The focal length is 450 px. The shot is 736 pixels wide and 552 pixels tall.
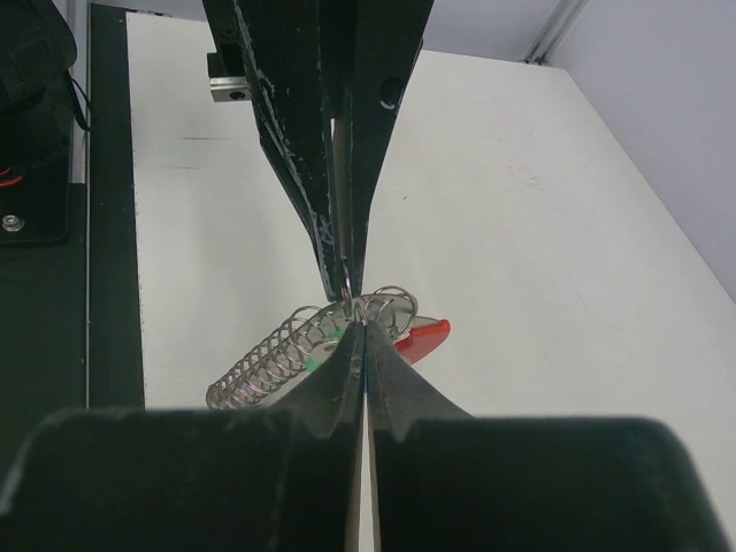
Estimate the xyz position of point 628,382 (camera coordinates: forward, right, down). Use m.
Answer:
(0.459, 0.267, 0.103)

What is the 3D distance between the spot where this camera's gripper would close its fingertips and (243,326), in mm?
239

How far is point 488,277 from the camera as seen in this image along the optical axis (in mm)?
476

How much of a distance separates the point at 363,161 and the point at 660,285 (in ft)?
1.816

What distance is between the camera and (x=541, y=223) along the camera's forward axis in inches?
21.65

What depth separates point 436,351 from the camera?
0.409 metres

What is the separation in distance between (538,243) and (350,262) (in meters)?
0.420

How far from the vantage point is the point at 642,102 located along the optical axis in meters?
0.670

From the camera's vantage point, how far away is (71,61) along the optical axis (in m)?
0.328

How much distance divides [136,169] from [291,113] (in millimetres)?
348

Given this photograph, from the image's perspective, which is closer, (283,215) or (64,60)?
(64,60)

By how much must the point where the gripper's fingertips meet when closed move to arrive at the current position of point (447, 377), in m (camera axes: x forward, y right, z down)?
(0.249, 0.071, 0.067)

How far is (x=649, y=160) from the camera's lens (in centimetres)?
66.9

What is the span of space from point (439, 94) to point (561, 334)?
0.375 meters

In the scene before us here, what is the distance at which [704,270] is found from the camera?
60.1 cm

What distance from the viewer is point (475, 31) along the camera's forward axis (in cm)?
77.2

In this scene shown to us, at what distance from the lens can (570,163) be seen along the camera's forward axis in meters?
0.640

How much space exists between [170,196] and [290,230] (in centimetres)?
11.2

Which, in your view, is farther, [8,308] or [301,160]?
[8,308]

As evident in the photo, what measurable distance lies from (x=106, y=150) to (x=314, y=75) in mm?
383

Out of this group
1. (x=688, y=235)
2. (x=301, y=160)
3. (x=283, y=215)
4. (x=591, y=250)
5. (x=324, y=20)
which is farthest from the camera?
(x=688, y=235)

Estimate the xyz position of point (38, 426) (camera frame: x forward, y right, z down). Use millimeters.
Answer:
(284, -211, 92)

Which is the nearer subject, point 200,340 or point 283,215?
point 200,340

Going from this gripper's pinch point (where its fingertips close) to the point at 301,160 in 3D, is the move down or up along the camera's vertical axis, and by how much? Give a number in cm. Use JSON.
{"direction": "up", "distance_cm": 5.6}

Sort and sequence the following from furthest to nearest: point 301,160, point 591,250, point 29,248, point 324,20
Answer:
point 591,250 > point 29,248 > point 301,160 > point 324,20

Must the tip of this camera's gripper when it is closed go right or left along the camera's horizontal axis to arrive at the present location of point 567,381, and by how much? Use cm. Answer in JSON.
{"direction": "right", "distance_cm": 19.5}

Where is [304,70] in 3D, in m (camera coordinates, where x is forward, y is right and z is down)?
(0.122, -0.018, -0.058)
